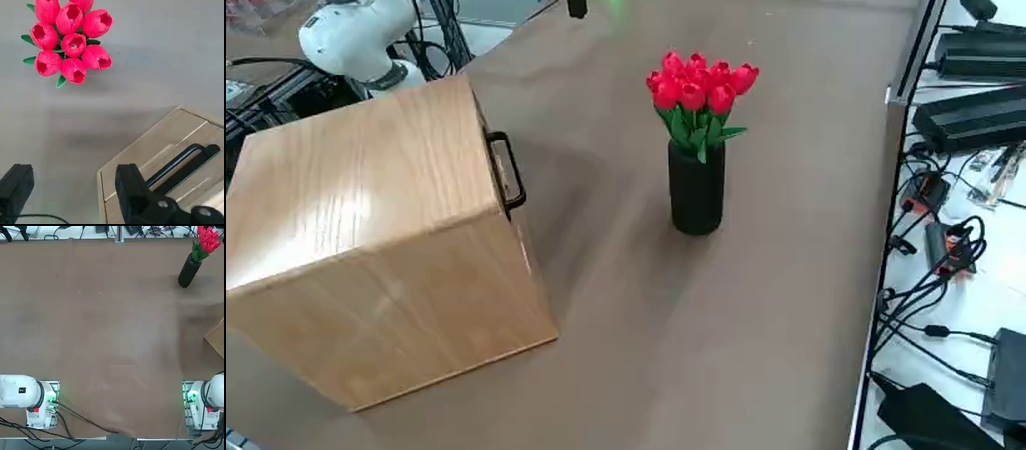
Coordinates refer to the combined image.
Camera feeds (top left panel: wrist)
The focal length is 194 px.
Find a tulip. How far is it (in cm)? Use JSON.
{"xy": [69, 41], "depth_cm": 23.9}
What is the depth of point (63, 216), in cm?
65.5
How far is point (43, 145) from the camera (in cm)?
61.1
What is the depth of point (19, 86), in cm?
57.9
